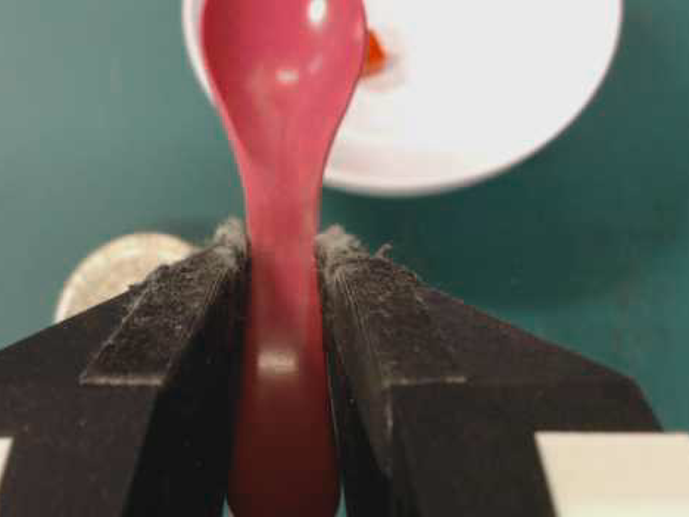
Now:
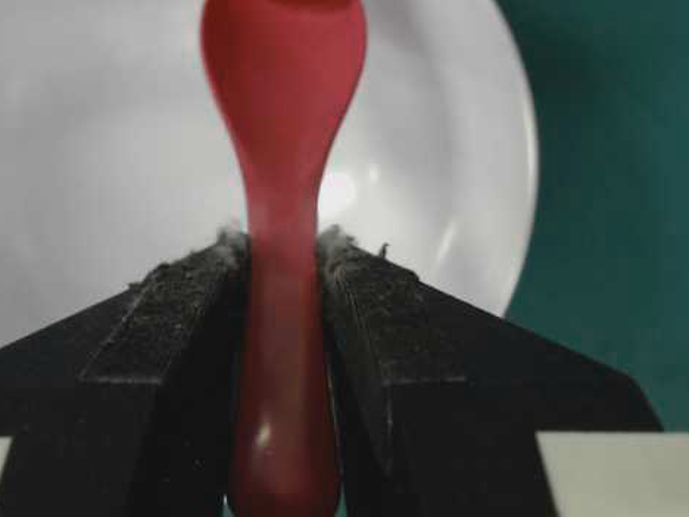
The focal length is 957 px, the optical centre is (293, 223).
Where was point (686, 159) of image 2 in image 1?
out of view
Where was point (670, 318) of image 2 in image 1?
out of view
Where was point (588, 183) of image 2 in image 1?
[647, 106]
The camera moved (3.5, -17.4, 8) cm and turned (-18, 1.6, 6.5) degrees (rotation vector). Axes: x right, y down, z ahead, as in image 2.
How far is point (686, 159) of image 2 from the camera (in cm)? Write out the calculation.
In image 1: out of view, so can't triangulate
Estimated depth ≈ 28.5 cm
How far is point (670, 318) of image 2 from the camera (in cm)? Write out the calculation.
In image 1: out of view, so can't triangulate
Estimated depth ≈ 28.2 cm
